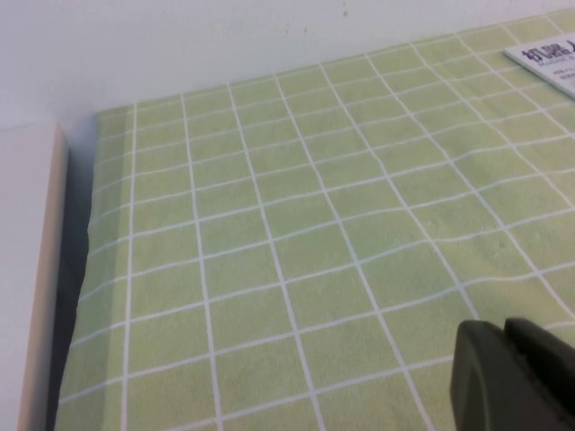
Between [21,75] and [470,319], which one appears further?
[21,75]

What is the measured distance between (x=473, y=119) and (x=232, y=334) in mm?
288

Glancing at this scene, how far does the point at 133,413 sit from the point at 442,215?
0.787ft

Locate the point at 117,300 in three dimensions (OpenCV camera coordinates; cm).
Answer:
(-11.2, 5.2, 36.7)

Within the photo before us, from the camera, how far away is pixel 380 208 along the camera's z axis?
1.314 feet

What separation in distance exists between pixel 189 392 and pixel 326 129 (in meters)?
0.278

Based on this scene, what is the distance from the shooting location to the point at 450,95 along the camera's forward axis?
1.673 ft

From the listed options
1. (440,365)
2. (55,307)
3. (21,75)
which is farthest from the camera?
(21,75)

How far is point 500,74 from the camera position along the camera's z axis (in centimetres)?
52.5

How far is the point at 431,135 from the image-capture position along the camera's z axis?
465 millimetres

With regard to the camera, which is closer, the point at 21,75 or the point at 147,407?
the point at 147,407

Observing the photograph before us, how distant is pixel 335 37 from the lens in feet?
1.935

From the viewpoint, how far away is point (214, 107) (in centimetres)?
56.0

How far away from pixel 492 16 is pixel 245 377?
51.0 centimetres

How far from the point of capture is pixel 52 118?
1.907 feet

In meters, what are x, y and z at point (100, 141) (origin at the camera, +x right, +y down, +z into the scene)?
(-0.182, -0.081, 0.539)

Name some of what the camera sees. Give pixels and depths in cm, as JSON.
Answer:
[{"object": "pale board", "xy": [27, 269], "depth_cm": 40.5}]

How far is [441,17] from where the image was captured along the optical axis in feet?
1.971
